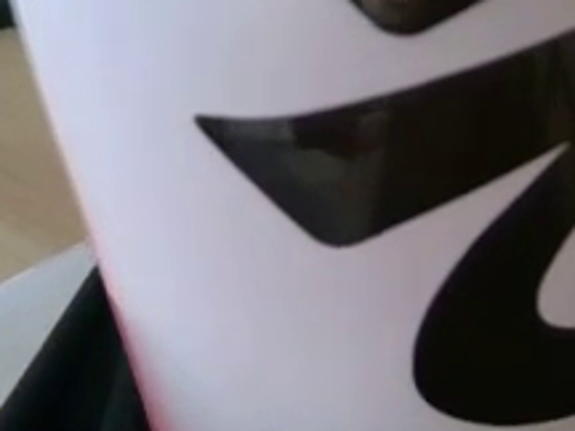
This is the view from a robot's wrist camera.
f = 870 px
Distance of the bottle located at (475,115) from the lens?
Around 0.049 m.
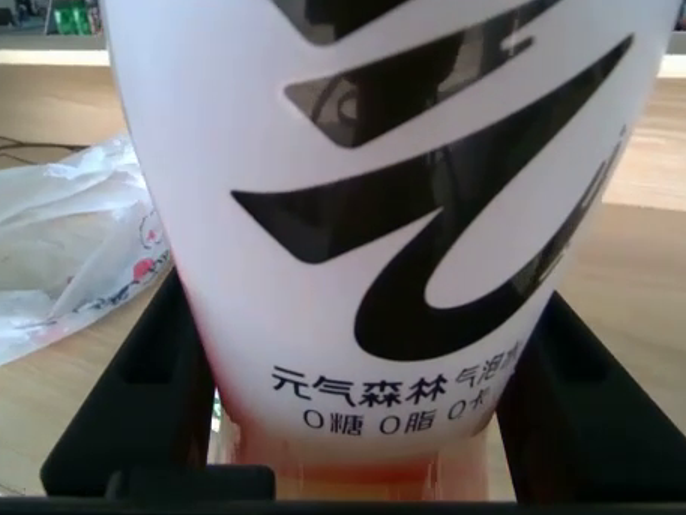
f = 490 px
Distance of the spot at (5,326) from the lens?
Around 0.348 m.
